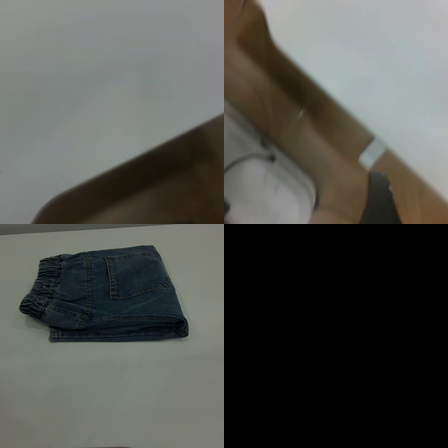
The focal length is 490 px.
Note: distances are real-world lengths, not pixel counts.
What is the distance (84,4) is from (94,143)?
10.8 centimetres

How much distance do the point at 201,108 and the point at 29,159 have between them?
13.1 cm

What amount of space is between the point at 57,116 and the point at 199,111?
0.340 ft

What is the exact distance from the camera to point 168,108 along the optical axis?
1.198 ft

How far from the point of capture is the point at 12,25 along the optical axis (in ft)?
1.250

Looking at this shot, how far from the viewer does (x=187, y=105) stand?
1.200 feet

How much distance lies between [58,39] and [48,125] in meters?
0.067

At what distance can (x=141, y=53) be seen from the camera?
37.4cm

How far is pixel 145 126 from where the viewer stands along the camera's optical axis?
0.361 metres

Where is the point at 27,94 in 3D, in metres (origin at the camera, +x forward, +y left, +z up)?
(0.366, 0.062, 0.013)

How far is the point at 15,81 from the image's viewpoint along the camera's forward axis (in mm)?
369

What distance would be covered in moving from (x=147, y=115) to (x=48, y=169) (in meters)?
0.082

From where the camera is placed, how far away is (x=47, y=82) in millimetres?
369

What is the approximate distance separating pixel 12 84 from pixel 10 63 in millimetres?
17

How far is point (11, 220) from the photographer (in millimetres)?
341

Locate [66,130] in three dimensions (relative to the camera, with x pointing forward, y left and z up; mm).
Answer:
(359, 33, -14)

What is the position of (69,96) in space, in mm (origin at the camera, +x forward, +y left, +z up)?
(366, 32, 11)

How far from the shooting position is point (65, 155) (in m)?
0.354
